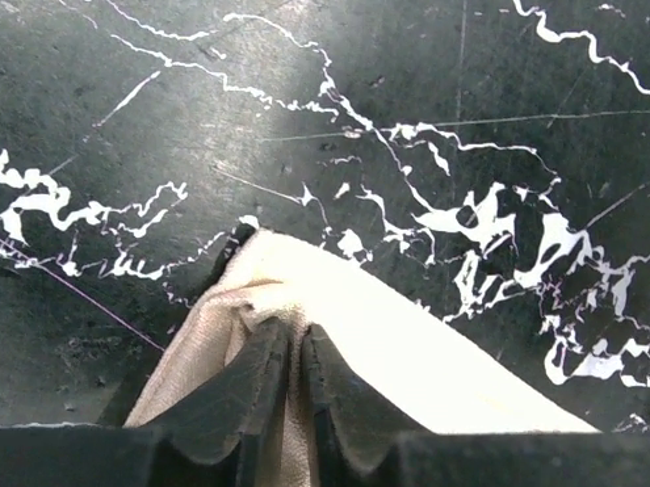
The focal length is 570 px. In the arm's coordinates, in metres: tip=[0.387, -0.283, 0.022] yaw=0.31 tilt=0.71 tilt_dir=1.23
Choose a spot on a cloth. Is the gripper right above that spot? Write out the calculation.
Cloth: pixel (285, 280)
Going straight down, the gripper lands at: (291, 330)
Gap right in the picture ≈ -0.001 m
Gap up in the picture ≈ 0.014 m
Picture right, in the arm's axes = (cos(yaw), sin(yaw)) = (cos(0.31), sin(0.31)) = (0.952, 0.305)
Picture up, in the arm's axes = (-sin(yaw), cos(yaw)) = (-0.305, 0.952)
Move = gap right × picture right + gap up × picture up = -0.001 × (0.952, 0.305) + 0.014 × (-0.305, 0.952) = (-0.005, 0.013) m
Target = tip + move = (0.387, -0.283) + (-0.005, 0.013) = (0.382, -0.270) m
Length of the move = √((-0.005)² + 0.013²) = 0.014 m
Lined up (within 0.02 m)? 0.014 < 0.02, so yes
